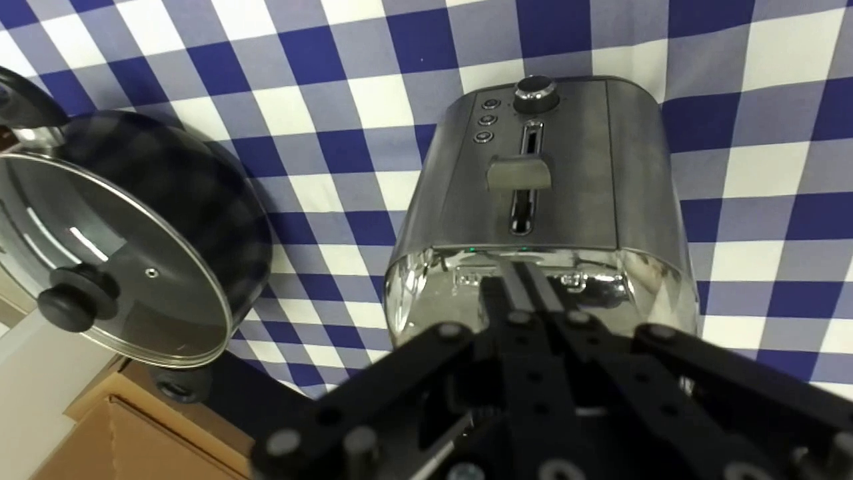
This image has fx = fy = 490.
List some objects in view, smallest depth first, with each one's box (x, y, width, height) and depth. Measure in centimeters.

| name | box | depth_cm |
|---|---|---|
| silver toaster | [384, 76, 314, 269] | 24.1 |
| black cooking pot | [0, 67, 271, 303] | 42.4 |
| glass pot lid | [0, 153, 233, 215] | 43.0 |
| cardboard box | [65, 357, 188, 121] | 79.4 |
| cardboard box | [32, 397, 212, 83] | 85.3 |

